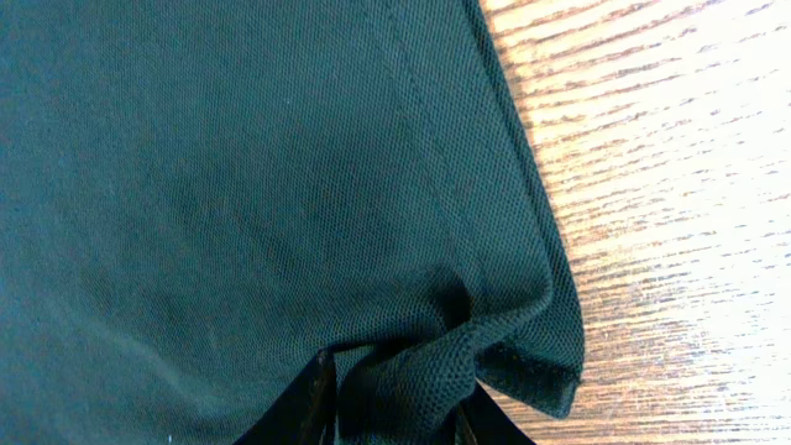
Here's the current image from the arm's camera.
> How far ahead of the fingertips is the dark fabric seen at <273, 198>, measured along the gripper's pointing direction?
approx. 2.7 cm
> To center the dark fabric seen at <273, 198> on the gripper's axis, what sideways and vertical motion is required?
left 3.1 cm, then up 3.2 cm
